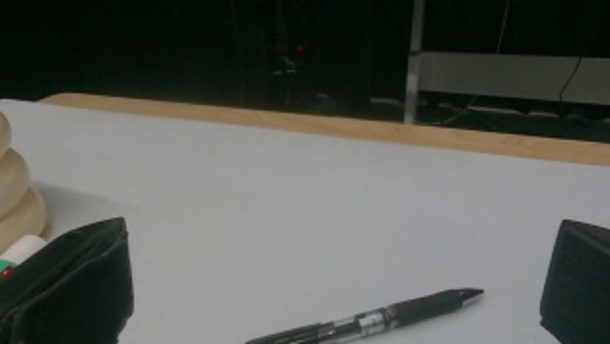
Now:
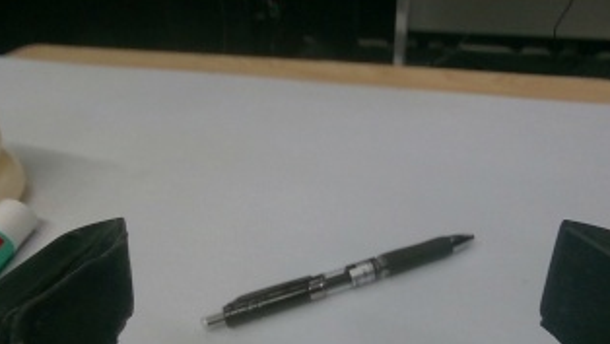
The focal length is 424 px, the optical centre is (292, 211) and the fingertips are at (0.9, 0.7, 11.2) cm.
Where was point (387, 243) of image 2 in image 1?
[397, 294]
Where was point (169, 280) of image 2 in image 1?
[180, 322]
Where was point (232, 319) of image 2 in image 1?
out of view
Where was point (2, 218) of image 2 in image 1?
[22, 253]
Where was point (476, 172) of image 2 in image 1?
[485, 227]
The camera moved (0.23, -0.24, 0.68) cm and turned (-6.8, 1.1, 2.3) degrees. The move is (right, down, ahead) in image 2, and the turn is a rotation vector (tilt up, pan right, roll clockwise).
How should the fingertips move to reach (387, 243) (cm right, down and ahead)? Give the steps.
Match in image 1: (397, 294)
Lens distortion: small
With the camera's turn undone = (397, 294) rotated by (6.8, -1.1, -2.3) degrees = (389, 238)
Parallax in y = 238 − 243 = -5 px, too small to triangulate
Depth ≈ 24.1 cm
Right of the camera = (x − centre x) × depth ÷ focal length = (387 − 292) × 24.1 ÷ 424 = 5.4 cm
Down from the camera = (y − centre y) × depth ÷ focal length = (243 − 211) × 24.1 ÷ 424 = 1.8 cm
Offset = (right, down, depth) − fingertips = (5.4, 1.8, 24.1) − (0.9, 0.7, 11.2) = (4.5, 1.1, 12.9) cm
Is that point where the fingertips would close? no
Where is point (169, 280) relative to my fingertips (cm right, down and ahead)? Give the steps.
Match in image 1: (180, 322)
Lens distortion: small
With the camera's turn undone = (180, 322) rotated by (6.8, -1.1, -2.3) degrees = (178, 274)
Parallax in x = 178 − 169 = 9 px, too small to triangulate
Depth ≈ 23.4 cm
Right of the camera = (x − centre x) × depth ÷ focal length = (169 − 292) × 23.4 ÷ 424 = -6.8 cm
Down from the camera = (y − centre y) × depth ÷ focal length = (280 − 211) × 23.4 ÷ 424 = 3.8 cm
Offset = (right, down, depth) − fingertips = (-6.8, 3.8, 23.4) − (0.9, 0.7, 11.2) = (-7.7, 3.1, 12.2) cm
Is that point where the fingertips would close? no
